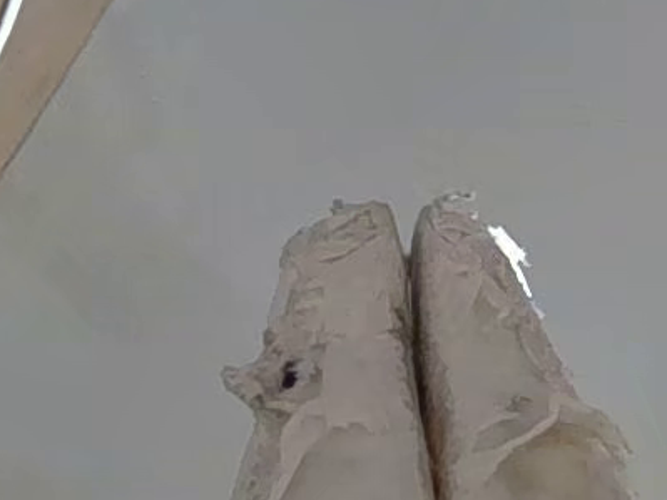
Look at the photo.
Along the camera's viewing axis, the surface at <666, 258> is 43.2 centimetres out.
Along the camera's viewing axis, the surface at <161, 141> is 58.9 centimetres out.
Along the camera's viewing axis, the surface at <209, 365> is 53.5 centimetres out.
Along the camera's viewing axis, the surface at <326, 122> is 53.3 centimetres out.
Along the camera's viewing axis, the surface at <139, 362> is 56.0 centimetres out.
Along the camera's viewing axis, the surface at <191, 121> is 58.0 centimetres out.
